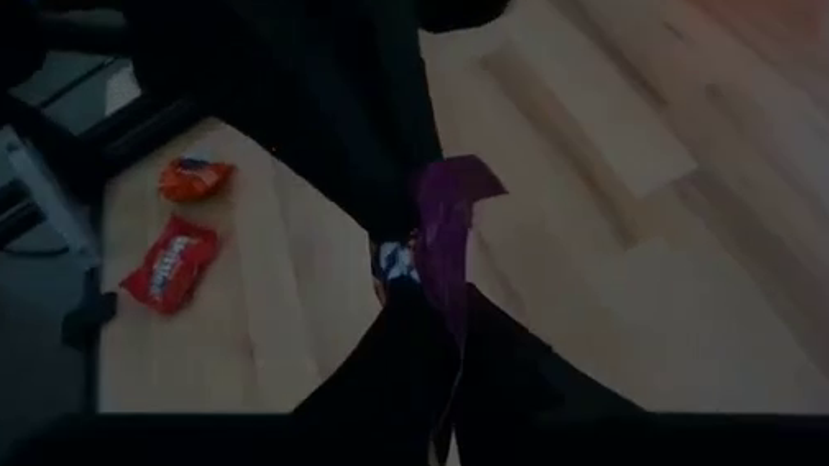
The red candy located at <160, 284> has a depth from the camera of 0.45 metres.
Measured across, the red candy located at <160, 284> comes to 0.08 metres.
